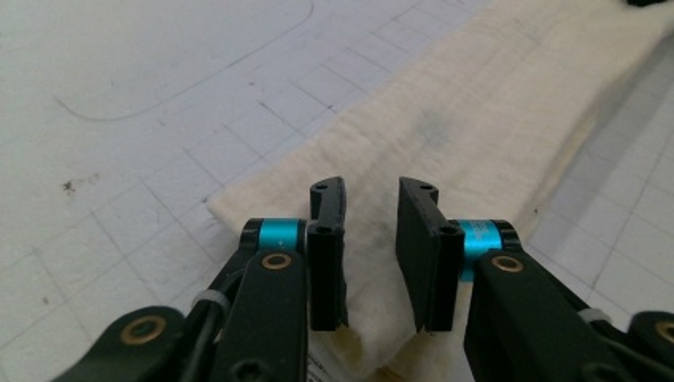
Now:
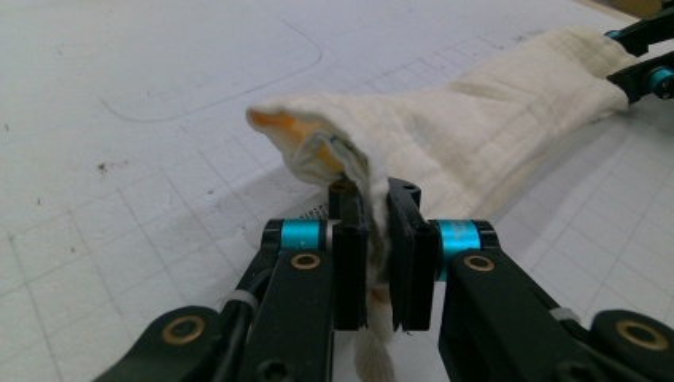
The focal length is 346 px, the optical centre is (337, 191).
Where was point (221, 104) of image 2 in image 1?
[202, 84]
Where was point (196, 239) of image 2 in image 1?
[195, 265]
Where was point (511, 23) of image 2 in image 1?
out of view
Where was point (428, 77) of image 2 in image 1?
[445, 15]
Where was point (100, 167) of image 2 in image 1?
[67, 187]
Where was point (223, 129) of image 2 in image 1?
[209, 117]
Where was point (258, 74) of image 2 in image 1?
[241, 40]
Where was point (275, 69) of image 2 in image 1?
[261, 31]
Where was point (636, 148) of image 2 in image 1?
out of view
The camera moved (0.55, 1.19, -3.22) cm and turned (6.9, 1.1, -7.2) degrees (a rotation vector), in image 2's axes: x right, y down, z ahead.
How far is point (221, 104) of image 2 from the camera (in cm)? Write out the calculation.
Match in image 1: (202, 84)
Lens distortion: small
Without the rotation = (202, 84) rotated by (-6.9, -1.1, 7.2) degrees = (210, 112)
Disparity in x = 210 - 221 = -11 px
Pixels from centre = 210 - 337 = -127 px
Depth = (focal length × move right - pixels from centre × move ahead) / disparity = (346 × 0.55 - (-127) × (-3.22)) / (-11) = (190.3 - 408.94) / (-11) = -218.64 / (-11) = 19.9 cm
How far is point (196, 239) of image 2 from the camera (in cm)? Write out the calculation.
Match in image 1: (195, 265)
Lens distortion: small
Without the rotation = (195, 265) rotated by (-6.9, -1.1, 7.2) degrees = (171, 291)
Disparity in y = 291 - 239 = 52 px
Pixels from centre = 291 - 191 = 100 px
Depth = (focal length × move down - pixels from centre × move ahead) / disparity = (346 × 1.19 - 100 × (-3.22)) / 52 = (411.74 - (-322)) / 52 = 733.74 / 52 = 14.1 cm
